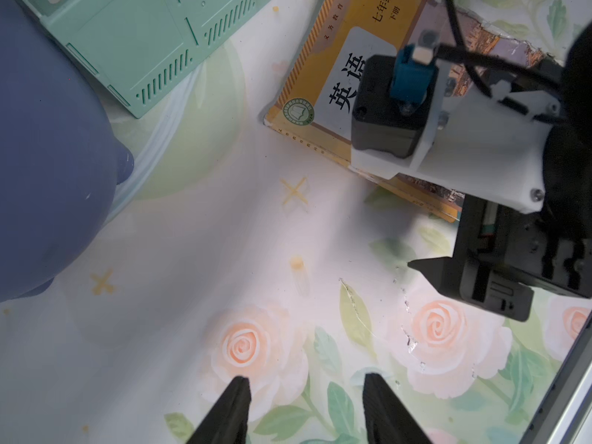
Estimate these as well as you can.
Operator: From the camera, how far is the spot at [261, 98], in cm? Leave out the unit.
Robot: 23.8
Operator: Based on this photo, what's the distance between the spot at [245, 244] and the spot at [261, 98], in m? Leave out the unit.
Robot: 0.129
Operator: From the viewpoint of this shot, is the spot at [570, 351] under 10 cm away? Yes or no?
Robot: No
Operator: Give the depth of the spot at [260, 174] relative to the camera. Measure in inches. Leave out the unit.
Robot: 9.0
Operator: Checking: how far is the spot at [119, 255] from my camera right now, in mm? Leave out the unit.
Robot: 222
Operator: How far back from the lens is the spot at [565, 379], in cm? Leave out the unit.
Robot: 20.7
